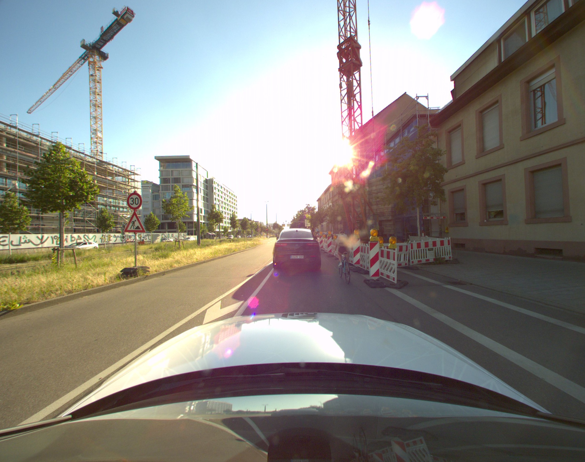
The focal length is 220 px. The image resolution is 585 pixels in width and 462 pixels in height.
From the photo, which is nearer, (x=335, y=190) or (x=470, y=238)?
(x=470, y=238)

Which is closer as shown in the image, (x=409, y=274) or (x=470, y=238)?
(x=409, y=274)

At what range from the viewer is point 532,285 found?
569 cm

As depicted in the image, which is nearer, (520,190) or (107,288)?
(107,288)

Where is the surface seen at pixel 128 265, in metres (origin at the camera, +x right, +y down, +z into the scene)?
(-7.56, 1.57, 9.82)

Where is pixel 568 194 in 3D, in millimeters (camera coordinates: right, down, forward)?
(9833, -1270, 7924)

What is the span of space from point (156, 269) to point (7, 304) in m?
4.12

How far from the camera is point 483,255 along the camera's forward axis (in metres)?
10.3

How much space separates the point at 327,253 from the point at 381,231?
399 cm

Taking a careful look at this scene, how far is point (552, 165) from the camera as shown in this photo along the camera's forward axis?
8.41m

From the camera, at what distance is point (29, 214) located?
67.2ft

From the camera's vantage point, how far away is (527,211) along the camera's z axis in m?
9.33

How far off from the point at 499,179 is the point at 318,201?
6159 centimetres

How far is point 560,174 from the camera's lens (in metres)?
8.18

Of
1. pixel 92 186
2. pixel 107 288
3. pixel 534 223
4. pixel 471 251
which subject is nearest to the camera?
pixel 107 288

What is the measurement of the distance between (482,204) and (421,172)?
3769 mm

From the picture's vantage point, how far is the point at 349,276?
6894 mm

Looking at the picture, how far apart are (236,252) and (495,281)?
14.3 meters

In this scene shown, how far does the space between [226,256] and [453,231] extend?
14420 mm

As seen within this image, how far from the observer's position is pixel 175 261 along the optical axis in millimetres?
11225

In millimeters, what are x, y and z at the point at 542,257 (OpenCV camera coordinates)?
(9861, 1101, 8796)

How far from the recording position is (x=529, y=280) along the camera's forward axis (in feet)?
19.8

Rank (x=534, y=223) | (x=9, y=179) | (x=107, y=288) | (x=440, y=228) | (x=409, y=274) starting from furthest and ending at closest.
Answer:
(x=9, y=179) → (x=440, y=228) → (x=534, y=223) → (x=409, y=274) → (x=107, y=288)
